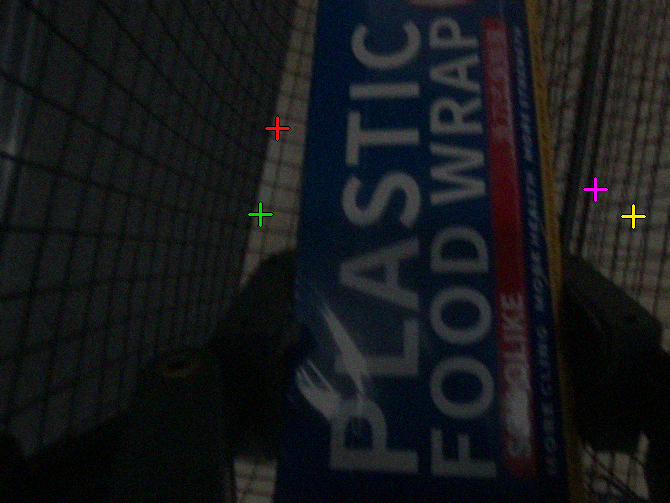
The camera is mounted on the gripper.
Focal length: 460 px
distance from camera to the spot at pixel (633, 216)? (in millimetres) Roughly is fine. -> That's 287 mm.
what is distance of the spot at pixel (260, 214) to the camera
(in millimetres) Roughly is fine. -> 305 mm.
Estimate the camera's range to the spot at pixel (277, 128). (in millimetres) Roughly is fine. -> 304 mm, roughly.
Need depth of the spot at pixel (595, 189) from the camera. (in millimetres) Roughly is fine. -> It's 288 mm away.
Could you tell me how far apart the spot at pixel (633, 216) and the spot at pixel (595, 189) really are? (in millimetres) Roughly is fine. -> I'd say 32 mm.
